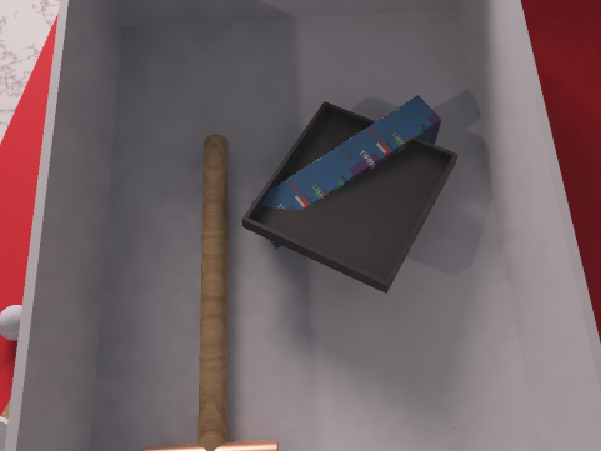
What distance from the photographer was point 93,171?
70.1 cm

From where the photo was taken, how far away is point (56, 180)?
596 millimetres

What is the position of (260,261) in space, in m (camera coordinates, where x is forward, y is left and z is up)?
(0.722, 0.038, -0.035)

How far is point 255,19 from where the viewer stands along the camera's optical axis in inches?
33.27

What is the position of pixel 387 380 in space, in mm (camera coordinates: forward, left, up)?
(670, -78, -138)

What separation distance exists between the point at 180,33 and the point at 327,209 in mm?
299

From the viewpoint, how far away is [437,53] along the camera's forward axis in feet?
2.69

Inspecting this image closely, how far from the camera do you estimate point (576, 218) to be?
0.73 metres

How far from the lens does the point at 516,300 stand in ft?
2.23

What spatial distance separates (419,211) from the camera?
2.259 feet

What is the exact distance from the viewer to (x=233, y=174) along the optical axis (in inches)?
30.02

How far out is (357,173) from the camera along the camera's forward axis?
0.70 metres

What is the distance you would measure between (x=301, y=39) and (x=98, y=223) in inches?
12.15

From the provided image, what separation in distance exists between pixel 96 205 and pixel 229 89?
19.9 cm

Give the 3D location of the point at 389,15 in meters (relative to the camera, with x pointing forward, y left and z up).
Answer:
(0.844, -0.102, 0.240)
